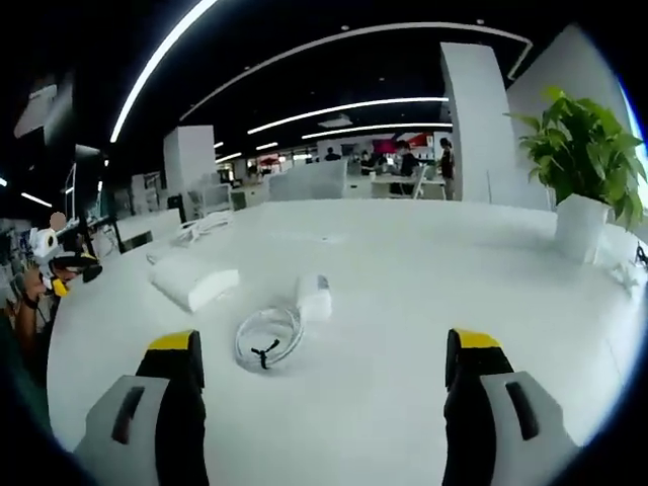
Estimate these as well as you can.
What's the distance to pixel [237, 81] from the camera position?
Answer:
Approx. 2.7 m
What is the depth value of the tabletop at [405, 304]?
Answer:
Approx. 0.2 m
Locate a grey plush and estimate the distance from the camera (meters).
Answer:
No grey plush in view
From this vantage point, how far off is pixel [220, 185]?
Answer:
Approx. 2.8 m
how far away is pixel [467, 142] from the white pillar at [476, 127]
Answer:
Approx. 0.3 m
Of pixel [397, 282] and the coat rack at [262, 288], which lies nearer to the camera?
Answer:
Coat rack not visible
